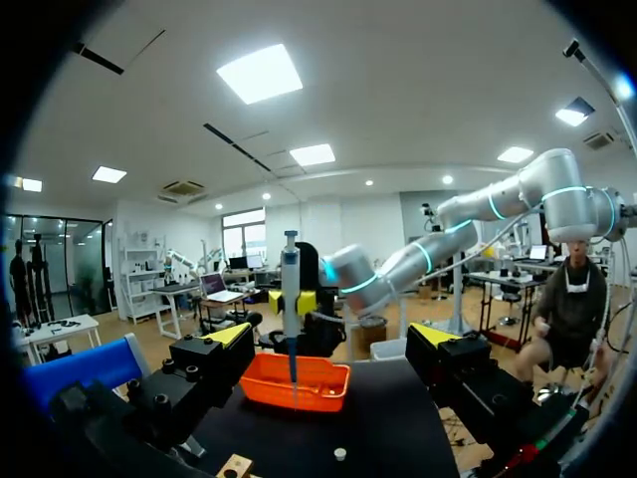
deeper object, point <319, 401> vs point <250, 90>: Point <250, 90>.
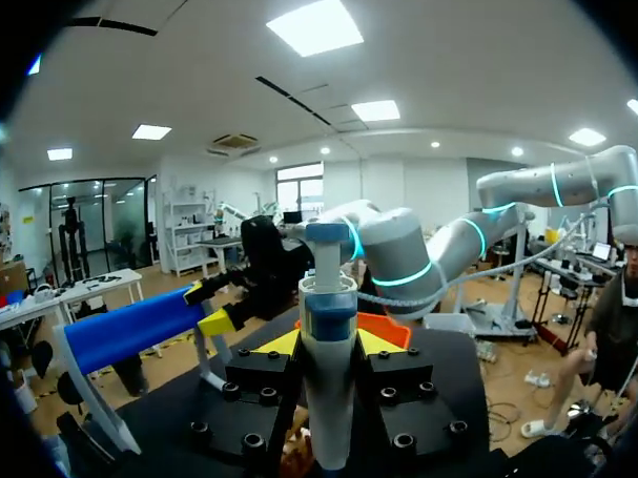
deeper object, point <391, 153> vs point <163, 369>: Point <391, 153>.
